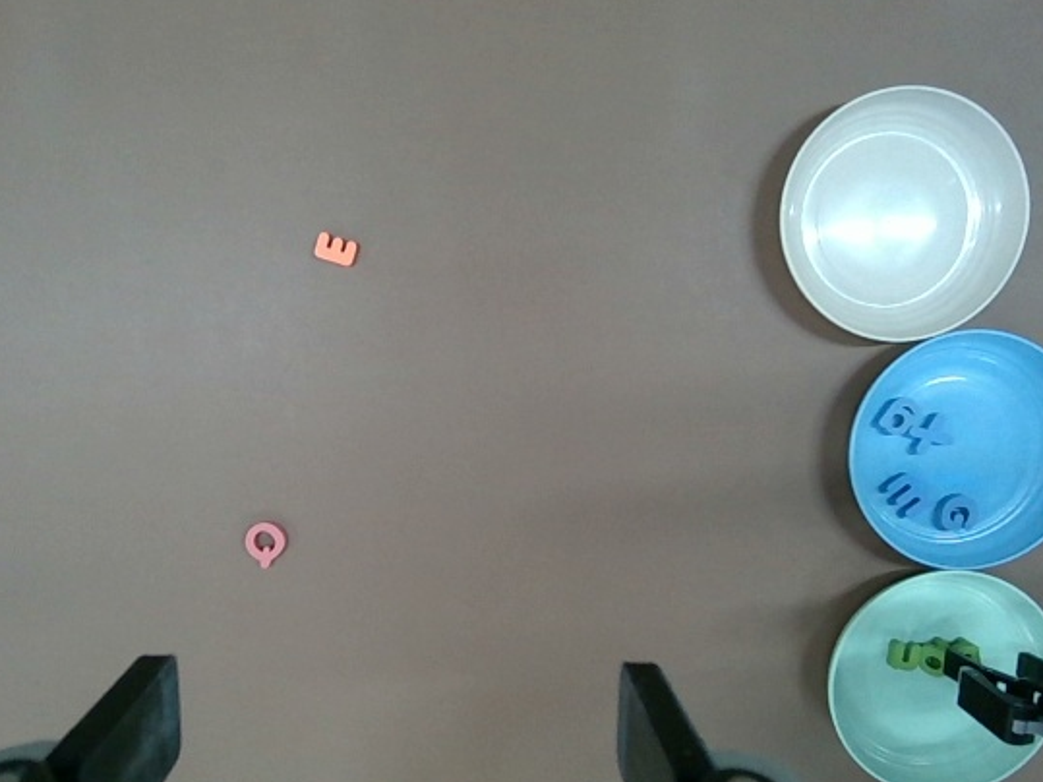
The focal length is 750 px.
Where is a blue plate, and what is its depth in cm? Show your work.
Location: (954, 440)
Edge pixels: (954, 333), (954, 568)
Apparent span = 568 - 333 = 235 px
Physical span ≈ 19.6 cm
Depth = focal length * physical span / apparent span = 750 * 19.6 / 235 = 62.6 cm
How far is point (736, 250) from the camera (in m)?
0.616
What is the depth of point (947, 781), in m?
0.639
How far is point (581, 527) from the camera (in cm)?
63.7
